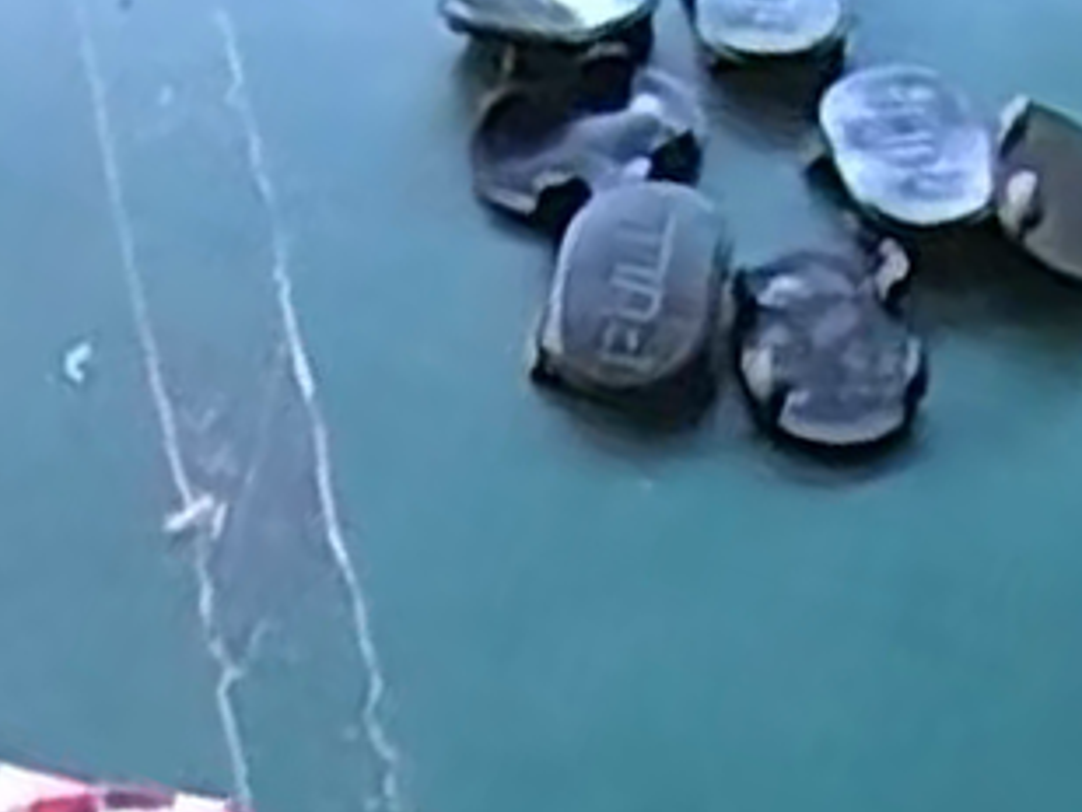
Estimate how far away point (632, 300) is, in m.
0.426
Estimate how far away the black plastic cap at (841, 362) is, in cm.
43.0
